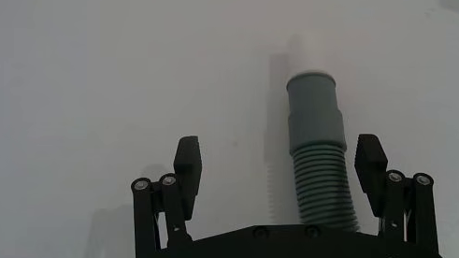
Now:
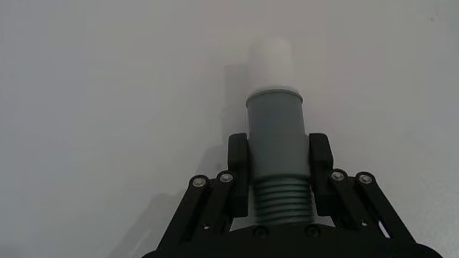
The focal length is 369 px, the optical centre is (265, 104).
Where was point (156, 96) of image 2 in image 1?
[180, 85]
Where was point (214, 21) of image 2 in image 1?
[230, 20]
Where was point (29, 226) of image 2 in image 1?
[73, 194]
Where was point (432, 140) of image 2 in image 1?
[425, 122]
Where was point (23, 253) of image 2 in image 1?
[69, 216]
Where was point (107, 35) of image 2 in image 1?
[137, 34]
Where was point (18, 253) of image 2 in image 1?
[64, 216]
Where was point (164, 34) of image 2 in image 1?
[186, 31]
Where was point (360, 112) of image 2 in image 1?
[360, 98]
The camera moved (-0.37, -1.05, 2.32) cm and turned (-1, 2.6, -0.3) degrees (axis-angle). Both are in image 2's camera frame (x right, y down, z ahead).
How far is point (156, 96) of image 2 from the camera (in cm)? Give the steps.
In image 1: (180, 85)
Lens distortion: small
Without the rotation = (180, 85) rotated by (1, -2.6, 0.3) degrees = (162, 78)
Disparity in y = 78 - 96 = -18 px
Pixels from centre = 78 - 104 = -26 px
Depth = (focal length * move down - pixels from centre * move ahead) / disparity = (369 * (-1.05) - (-26) * 2.32) / (-18) = (-387.45 - (-60.32)) / (-18) = -327.13 / (-18) = 18.2 cm
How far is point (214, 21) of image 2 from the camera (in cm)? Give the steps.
In image 1: (230, 20)
Lens distortion: small
Without the rotation = (230, 20) rotated by (1, -2.6, 0.3) degrees = (213, 12)
Disparity in y = 12 - 21 = -9 px, too small to triangulate
Estimated depth ≈ 20.2 cm
